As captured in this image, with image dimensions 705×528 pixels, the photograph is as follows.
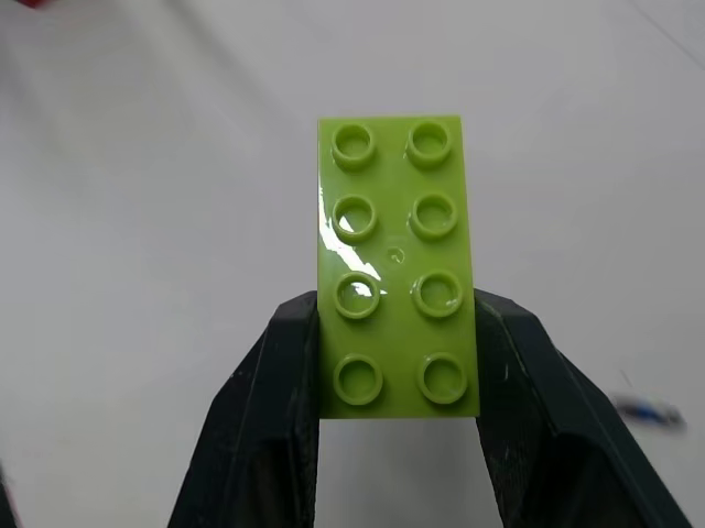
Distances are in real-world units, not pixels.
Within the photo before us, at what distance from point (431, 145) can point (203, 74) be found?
16.9 cm

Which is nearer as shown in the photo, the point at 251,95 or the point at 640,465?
the point at 640,465

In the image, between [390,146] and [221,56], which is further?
[221,56]

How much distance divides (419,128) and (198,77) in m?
0.167

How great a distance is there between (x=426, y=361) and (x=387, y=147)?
0.044 meters

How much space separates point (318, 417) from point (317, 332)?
0.015 metres

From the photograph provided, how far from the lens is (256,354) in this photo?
68 mm

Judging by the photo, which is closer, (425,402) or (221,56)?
(425,402)

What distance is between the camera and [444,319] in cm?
8.1

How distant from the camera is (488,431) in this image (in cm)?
7.5

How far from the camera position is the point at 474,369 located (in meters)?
0.079

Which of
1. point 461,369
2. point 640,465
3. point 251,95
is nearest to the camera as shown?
point 640,465

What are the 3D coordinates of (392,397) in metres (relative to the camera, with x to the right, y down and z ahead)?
(0.009, 0.024, 0.079)

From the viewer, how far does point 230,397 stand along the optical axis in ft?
0.209

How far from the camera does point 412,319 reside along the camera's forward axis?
0.081 m

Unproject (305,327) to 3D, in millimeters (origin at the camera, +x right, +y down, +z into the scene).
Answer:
(-6, 10, 72)

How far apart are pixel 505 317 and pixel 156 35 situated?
0.233 m

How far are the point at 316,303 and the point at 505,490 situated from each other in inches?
1.80

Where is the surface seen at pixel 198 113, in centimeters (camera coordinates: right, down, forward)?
(-6.9, -7.4, 20.5)

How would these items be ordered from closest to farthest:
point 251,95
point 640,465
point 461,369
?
point 640,465
point 461,369
point 251,95

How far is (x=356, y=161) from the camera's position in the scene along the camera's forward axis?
87 millimetres

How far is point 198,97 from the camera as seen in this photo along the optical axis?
8.24 inches

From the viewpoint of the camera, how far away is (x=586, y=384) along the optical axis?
0.209 ft
